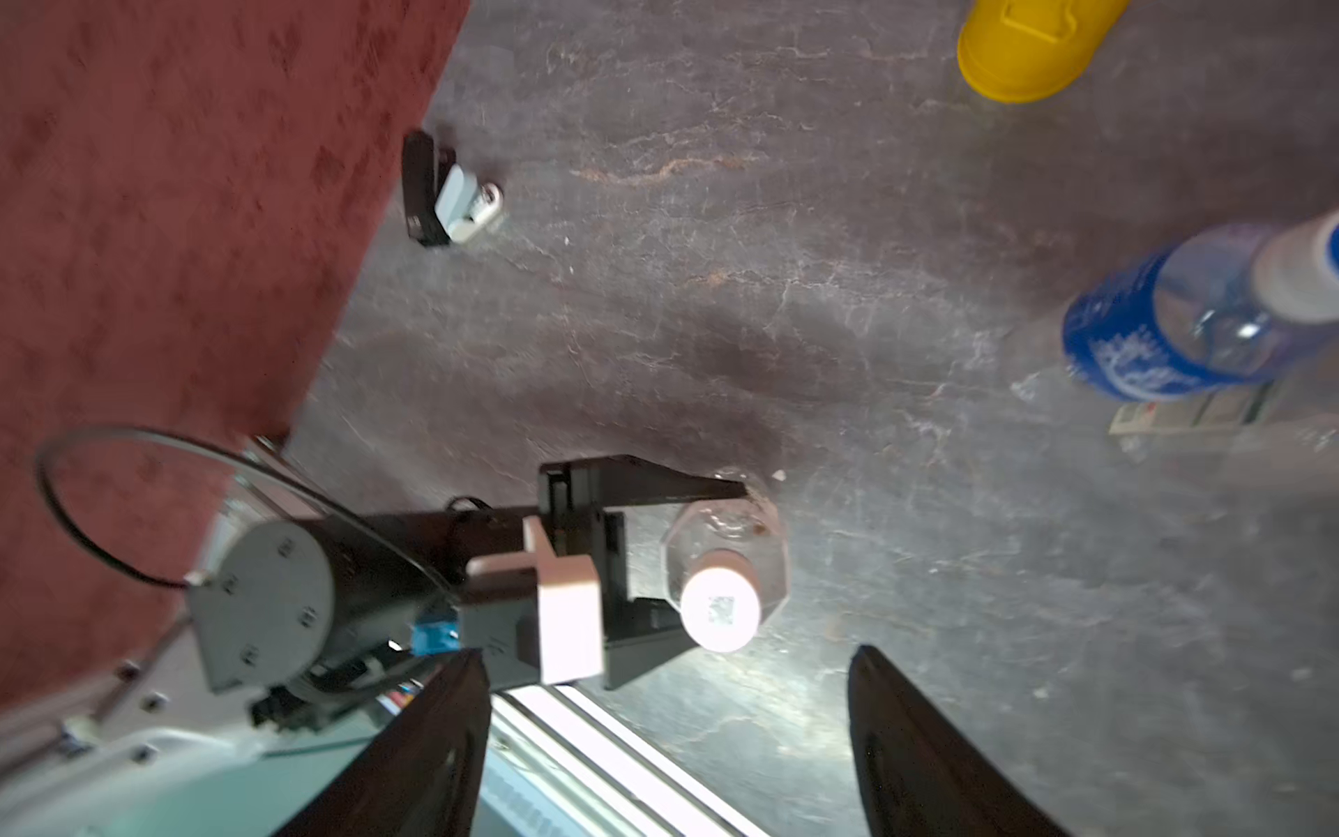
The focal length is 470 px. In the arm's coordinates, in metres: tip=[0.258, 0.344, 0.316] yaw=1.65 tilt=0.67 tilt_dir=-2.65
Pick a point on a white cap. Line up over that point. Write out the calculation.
White cap: at (722, 597)
Spot straight below the gripper: (732, 590)
Offset right in the picture ≈ -0.003 m
Offset up in the picture ≈ -0.003 m
Picture right, in the arm's axes = (cos(yaw), sin(yaw)) = (cos(1.65), sin(1.65)) = (-0.079, 0.997)
Picture up, in the arm's axes = (-sin(yaw), cos(yaw)) = (-0.997, -0.079)
Move = offset right × picture right + offset up × picture up = -0.003 × (-0.079, 0.997) + (-0.003) × (-0.997, -0.079) = (0.003, -0.003) m
Target = tip + move = (0.258, 0.344) + (0.003, -0.003) = (0.261, 0.341) m
Distance to move = √(0.003² + (-0.003)²) = 0.004 m
Lined up before moving (within 0.02 m)? 0.004 < 0.02, so yes
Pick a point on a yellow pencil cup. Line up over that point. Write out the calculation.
Yellow pencil cup: at (1029, 44)
Spot straight below the gripper: (732, 590)
Offset right in the picture ≈ 0.178 m
Offset up in the picture ≈ 0.307 m
Picture right, in the arm's axes = (cos(yaw), sin(yaw)) = (cos(1.65), sin(1.65)) = (-0.079, 0.997)
Picture up, in the arm's axes = (-sin(yaw), cos(yaw)) = (-0.997, -0.079)
Move = offset right × picture right + offset up × picture up = 0.178 × (-0.079, 0.997) + 0.307 × (-0.997, -0.079) = (-0.320, 0.153) m
Target = tip + move = (0.258, 0.344) + (-0.320, 0.153) = (-0.062, 0.497) m
Distance to move = √((-0.320)² + 0.153²) = 0.355 m
Lined up before moving (within 0.02 m)? 0.355 ≥ 0.02, so no
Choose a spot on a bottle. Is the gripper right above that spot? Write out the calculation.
Bottle: at (1169, 344)
Spot straight below the gripper: (732, 590)
Offset right in the picture ≈ 0.172 m
Offset up in the picture ≈ 0.089 m
Picture right, in the arm's axes = (cos(yaw), sin(yaw)) = (cos(1.65), sin(1.65)) = (-0.079, 0.997)
Picture up, in the arm's axes = (-sin(yaw), cos(yaw)) = (-0.997, -0.079)
Move = offset right × picture right + offset up × picture up = 0.172 × (-0.079, 0.997) + 0.089 × (-0.997, -0.079) = (-0.102, 0.164) m
Target = tip + move = (0.258, 0.344) + (-0.102, 0.164) = (0.156, 0.508) m
Distance to move = √((-0.102)² + 0.164²) = 0.193 m
Lined up (within 0.02 m)? 0.193 ≥ 0.02, so no
